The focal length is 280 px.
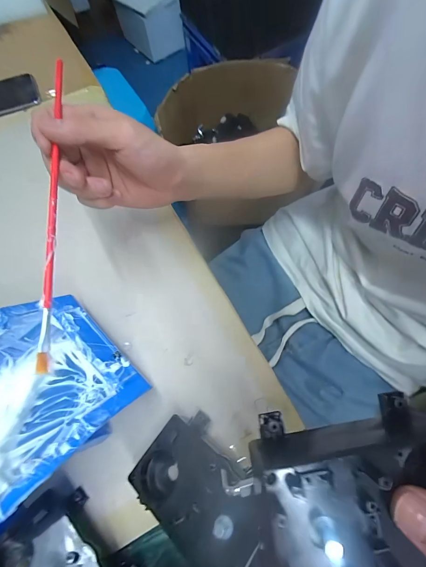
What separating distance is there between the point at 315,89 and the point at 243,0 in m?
0.96

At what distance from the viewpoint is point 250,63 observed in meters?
0.88

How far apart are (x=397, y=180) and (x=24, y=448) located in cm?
39.1

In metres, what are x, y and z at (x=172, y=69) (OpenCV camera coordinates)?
(-0.263, -1.398, 1.806)

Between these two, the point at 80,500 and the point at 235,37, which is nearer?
the point at 80,500

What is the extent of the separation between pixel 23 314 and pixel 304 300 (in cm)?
35.3

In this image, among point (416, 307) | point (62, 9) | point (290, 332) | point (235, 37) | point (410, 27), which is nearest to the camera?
point (410, 27)

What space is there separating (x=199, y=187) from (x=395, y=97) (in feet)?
0.58

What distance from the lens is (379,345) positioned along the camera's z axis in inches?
14.73

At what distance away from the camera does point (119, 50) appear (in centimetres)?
171.0

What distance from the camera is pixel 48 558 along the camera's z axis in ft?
0.62

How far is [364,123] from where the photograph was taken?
228mm

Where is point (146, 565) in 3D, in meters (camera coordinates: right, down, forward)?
(-0.052, 0.219, 0.215)

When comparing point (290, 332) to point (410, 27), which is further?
point (290, 332)

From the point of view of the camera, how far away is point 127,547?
228 millimetres

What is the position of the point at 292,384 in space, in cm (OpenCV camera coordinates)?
(12.4, 15.8, 43.5)

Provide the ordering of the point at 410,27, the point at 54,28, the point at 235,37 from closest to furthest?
the point at 410,27
the point at 54,28
the point at 235,37

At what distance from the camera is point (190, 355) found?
282mm

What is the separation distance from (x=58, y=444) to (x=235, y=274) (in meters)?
0.35

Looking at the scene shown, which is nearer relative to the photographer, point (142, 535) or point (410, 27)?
point (410, 27)

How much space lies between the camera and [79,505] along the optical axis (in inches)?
9.11

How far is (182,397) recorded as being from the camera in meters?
0.27

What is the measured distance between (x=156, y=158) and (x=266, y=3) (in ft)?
3.53
